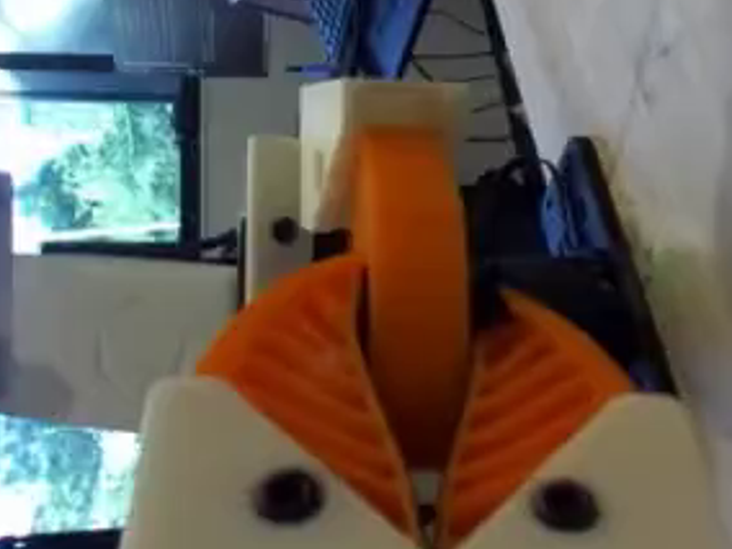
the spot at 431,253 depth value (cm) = 17.9
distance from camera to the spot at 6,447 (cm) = 273.4
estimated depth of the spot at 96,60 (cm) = 304.7
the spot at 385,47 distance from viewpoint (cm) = 108.4
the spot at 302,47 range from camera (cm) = 226.7
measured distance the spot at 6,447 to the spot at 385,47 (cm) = 208.7
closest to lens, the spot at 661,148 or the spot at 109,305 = spot at 109,305
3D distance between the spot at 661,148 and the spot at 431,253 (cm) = 28.8
